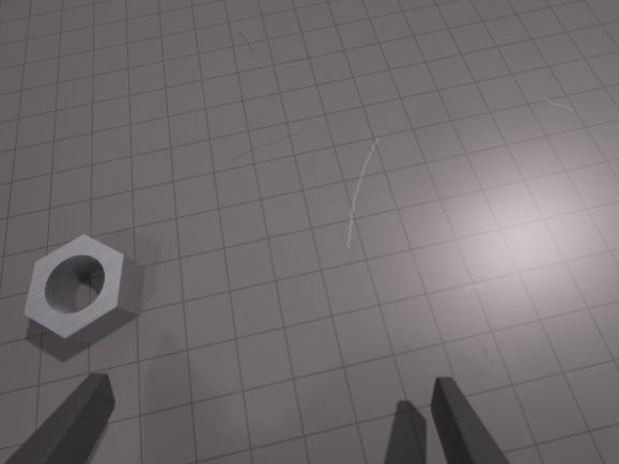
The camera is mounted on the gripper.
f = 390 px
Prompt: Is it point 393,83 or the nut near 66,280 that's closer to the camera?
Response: From the camera's viewpoint, the closer of point 393,83 and the nut near 66,280 is the nut near 66,280.

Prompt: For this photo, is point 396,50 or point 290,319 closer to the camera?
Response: Of point 290,319 and point 396,50, the one nearer the lens is point 290,319.

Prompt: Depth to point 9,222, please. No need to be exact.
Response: Seen from the camera, point 9,222 lies at a depth of 17 centimeters.

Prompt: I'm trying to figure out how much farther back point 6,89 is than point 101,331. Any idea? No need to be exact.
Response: The front-to-back separation from point 101,331 back to point 6,89 is 6 centimeters.

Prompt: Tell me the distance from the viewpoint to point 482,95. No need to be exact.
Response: Measured from the camera, point 482,95 is 18 centimeters away.

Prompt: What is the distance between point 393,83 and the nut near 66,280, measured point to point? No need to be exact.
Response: Point 393,83 and the nut near 66,280 sit about 16 centimeters from each other.

